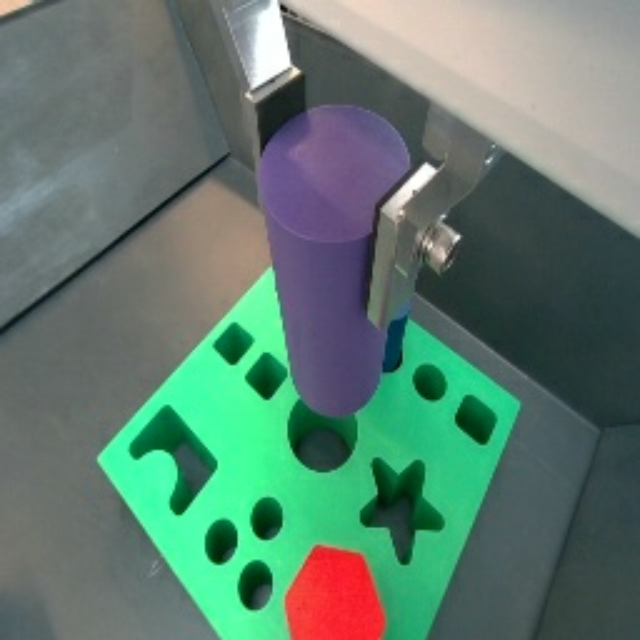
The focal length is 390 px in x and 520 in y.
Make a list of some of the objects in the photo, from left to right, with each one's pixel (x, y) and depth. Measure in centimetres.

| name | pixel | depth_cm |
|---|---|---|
| green shape sorting board | [226, 468] | 27.8 |
| red hexagonal block | [333, 596] | 19.2 |

